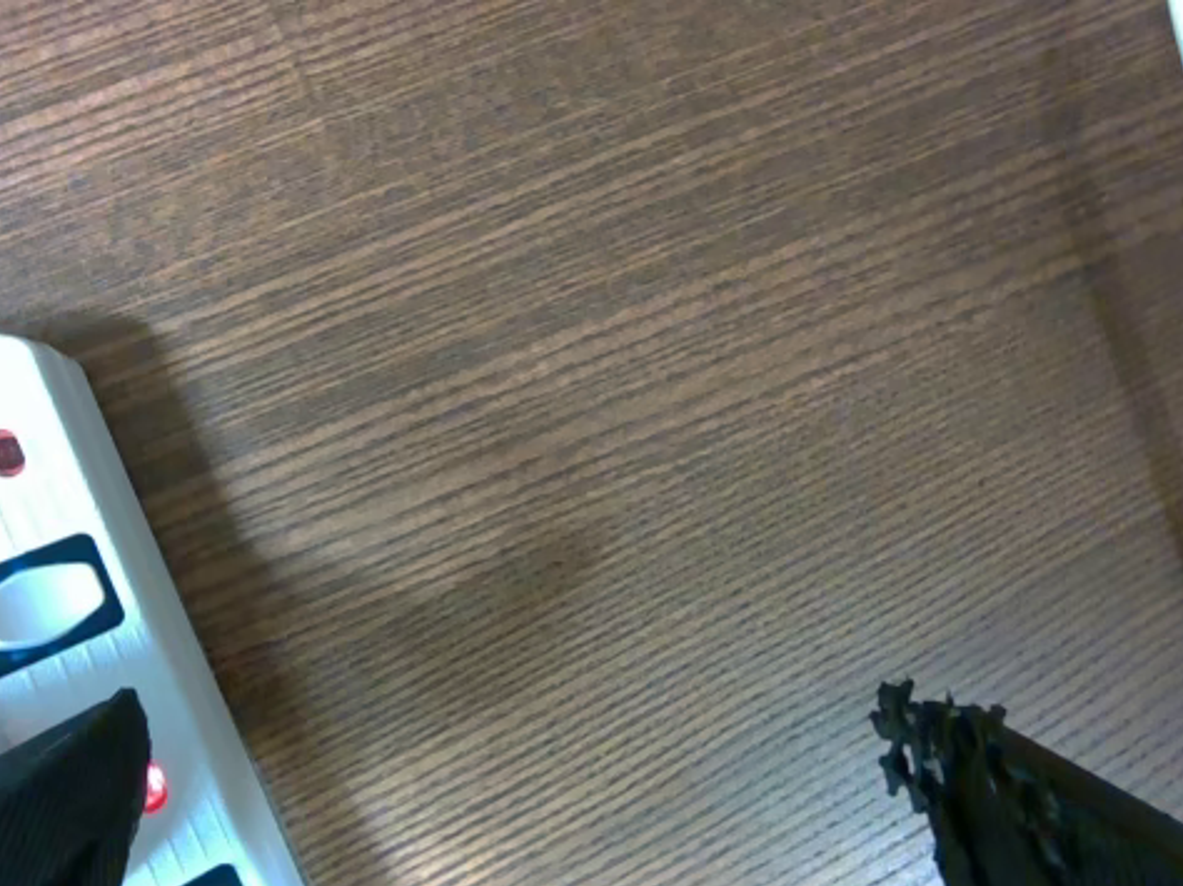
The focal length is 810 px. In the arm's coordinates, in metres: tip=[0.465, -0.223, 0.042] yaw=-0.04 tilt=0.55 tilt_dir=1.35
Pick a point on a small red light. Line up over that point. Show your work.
Small red light: pixel (1, 445)
Spot straight below the gripper: (507, 676)
Offset right in the picture: about -0.080 m
Offset up in the picture: about 0.038 m
Picture right, in the arm's axes = (cos(yaw), sin(yaw)) = (cos(-0.04), sin(-0.04)) = (0.999, -0.040)
Picture up, in the arm's axes = (-sin(yaw), cos(yaw)) = (0.040, 0.999)
Move = offset right * picture right + offset up * picture up = -0.080 * (0.999, -0.040) + 0.038 * (0.040, 0.999) = (-0.078, 0.041) m
Goal = tip + move = (0.465, -0.223) + (-0.078, 0.041) = (0.387, -0.182) m
Distance to move = sqrt((-0.078)^2 + 0.041^2) = 0.088 m
Lined up already (within 0.02 m)? 0.088 >= 0.02, so no
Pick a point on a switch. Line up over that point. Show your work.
Switch: pixel (43, 600)
Spot straight below the gripper: (507, 676)
Offset right in the picture: about -0.071 m
Offset up in the picture: about 0.014 m
Picture right, in the arm's axes = (cos(yaw), sin(yaw)) = (cos(-0.04), sin(-0.04)) = (0.999, -0.040)
Picture up, in the arm's axes = (-sin(yaw), cos(yaw)) = (0.040, 0.999)
Move = offset right * picture right + offset up * picture up = -0.071 * (0.999, -0.040) + 0.014 * (0.040, 0.999) = (-0.070, 0.017) m
Goal = tip + move = (0.465, -0.223) + (-0.070, 0.017) = (0.395, -0.206) m
Distance to move = sqrt((-0.070)^2 + 0.017^2) = 0.072 m
Lined up already (within 0.02 m)? 0.072 >= 0.02, so no
